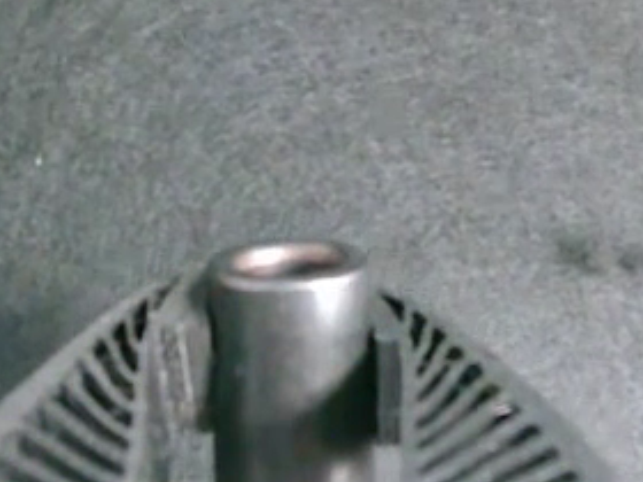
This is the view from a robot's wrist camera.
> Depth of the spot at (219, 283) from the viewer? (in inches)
Roughly 4.8 in
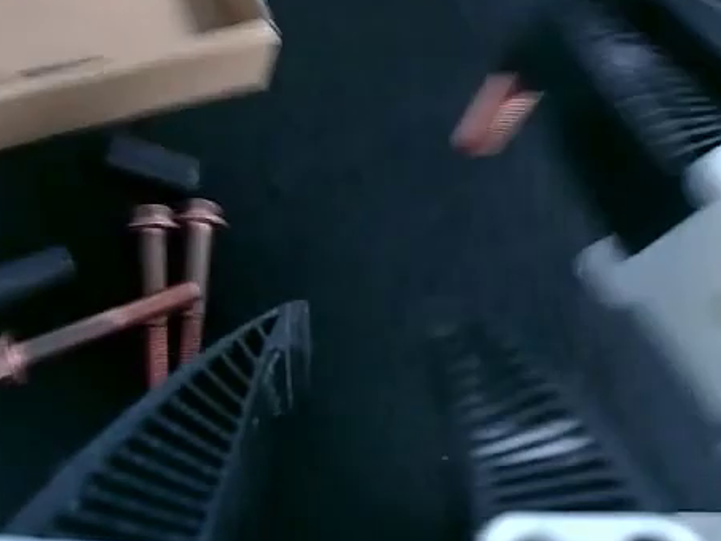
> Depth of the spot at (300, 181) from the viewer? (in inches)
Roughly 12.6 in
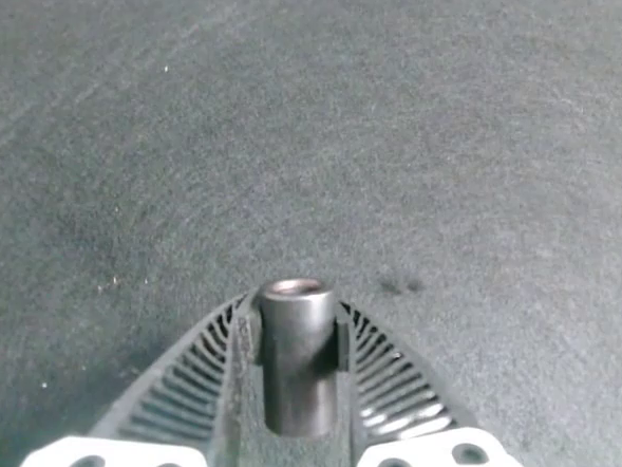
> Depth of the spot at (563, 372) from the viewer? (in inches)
Roughly 7.8 in
